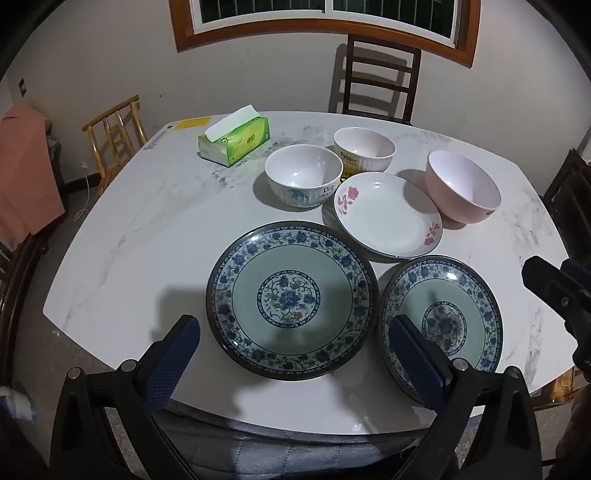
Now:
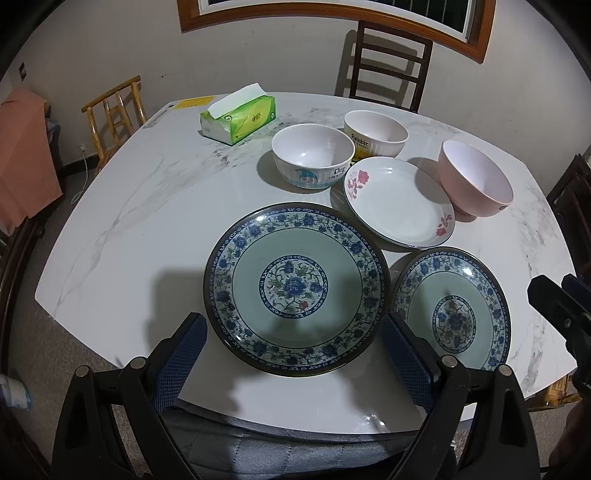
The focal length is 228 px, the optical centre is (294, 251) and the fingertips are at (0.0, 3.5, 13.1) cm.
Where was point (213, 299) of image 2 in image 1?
[215, 312]
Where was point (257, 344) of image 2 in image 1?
[256, 352]
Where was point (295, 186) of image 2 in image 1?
[288, 205]
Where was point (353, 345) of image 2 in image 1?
[344, 351]
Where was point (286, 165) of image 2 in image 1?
[278, 187]
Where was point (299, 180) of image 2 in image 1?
[291, 200]
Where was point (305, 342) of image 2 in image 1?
[300, 349]
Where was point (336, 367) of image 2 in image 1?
[328, 371]
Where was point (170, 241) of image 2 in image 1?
[174, 260]
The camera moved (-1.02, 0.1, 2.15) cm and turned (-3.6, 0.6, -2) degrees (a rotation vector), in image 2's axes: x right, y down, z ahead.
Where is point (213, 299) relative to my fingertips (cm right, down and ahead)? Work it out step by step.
In image 1: (215, 312)
Lens distortion: small
Without the rotation = (215, 312) rotated by (3.6, -0.6, 2) degrees = (212, 294)
Shift in y = 294 − 299 = -5 px, too small to triangulate
Depth ≈ 21.8 cm
Right of the camera ≈ -8.2 cm
Down from the camera ≈ 4.9 cm
Offset = (right, down, depth) − fingertips = (-8.2, 4.9, 21.8) − (0.0, 3.5, 13.1) = (-8.2, 1.4, 8.7) cm
Would the fingertips close on that exact spot? no
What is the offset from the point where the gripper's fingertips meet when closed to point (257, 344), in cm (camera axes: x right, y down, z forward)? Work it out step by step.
In image 1: (256, 352)
Lens distortion: too large to triangulate
Depth ≈ 20.2 cm
Right of the camera ≈ -3.5 cm
Down from the camera ≈ 8.9 cm
Offset = (right, down, depth) − fingertips = (-3.5, 8.9, 20.2) − (0.0, 3.5, 13.1) = (-3.5, 5.4, 7.1) cm
Would the fingertips close on that exact spot? no
